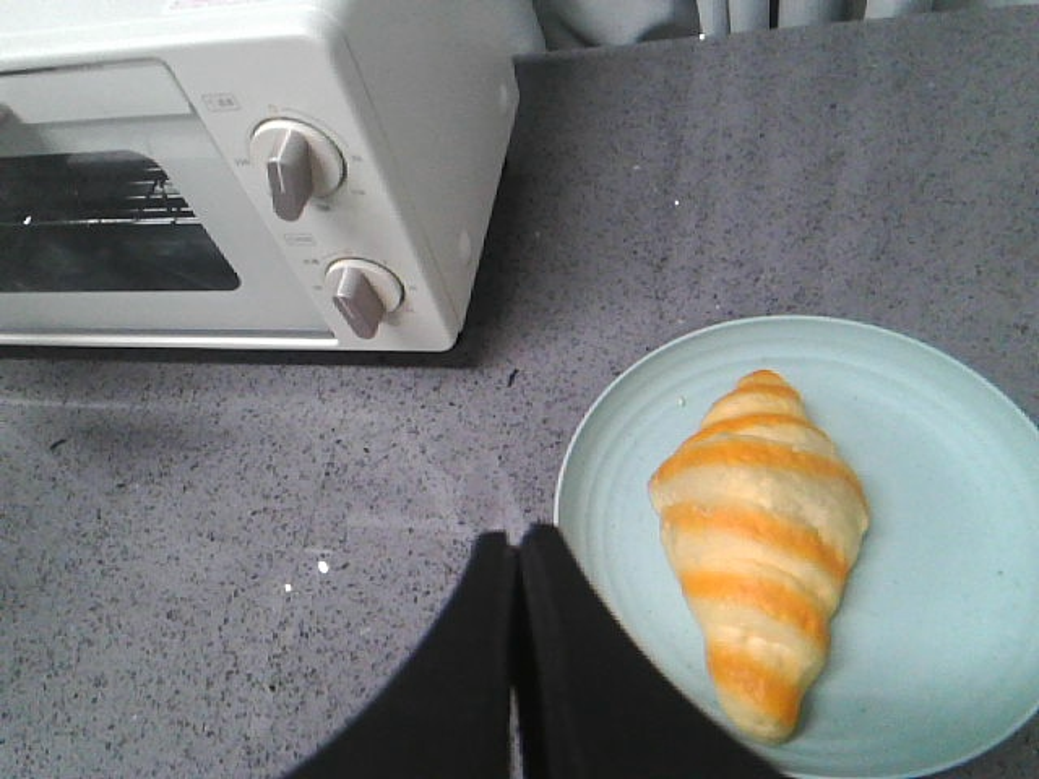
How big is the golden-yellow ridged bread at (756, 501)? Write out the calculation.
Real span ≈ 11.5 cm
Endpoints: (720, 399), (819, 674)
Apparent span = √((819 - 720)² + (674 - 399)²) = 292 px
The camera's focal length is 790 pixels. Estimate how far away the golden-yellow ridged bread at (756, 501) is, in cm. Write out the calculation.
Distance = focal length · real span / apparent span = 790 · 11.5 / 292 = 31.1 cm
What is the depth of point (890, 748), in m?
0.275
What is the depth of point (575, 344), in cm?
42.4
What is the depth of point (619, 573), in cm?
34.1
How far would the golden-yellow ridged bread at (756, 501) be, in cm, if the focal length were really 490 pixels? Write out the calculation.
Distance = focal length · real span / apparent span = 490 · 11.5 / 292 = 19.3 cm
